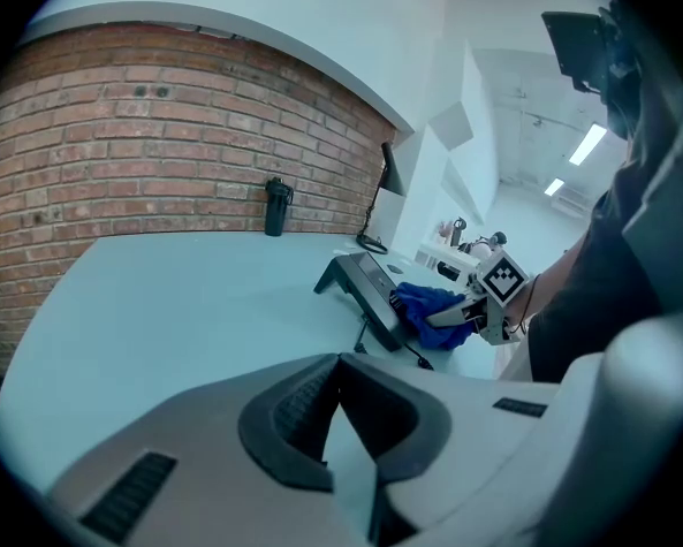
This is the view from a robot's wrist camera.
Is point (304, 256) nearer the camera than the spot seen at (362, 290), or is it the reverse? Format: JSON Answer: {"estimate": "spot seen at (362, 290)"}
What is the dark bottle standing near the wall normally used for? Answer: It is normally used for holding drinks.
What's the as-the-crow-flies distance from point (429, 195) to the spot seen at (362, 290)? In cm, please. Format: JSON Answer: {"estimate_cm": 101.6}
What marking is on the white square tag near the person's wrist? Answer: It has a blocky black-and-white pattern, like a fiducial marker.
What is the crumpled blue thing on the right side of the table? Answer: A blue cloth
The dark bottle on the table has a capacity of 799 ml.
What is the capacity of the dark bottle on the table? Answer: The dark bottle has a capacity of 799 ml.
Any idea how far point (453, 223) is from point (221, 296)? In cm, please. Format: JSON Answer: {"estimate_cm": 271.1}
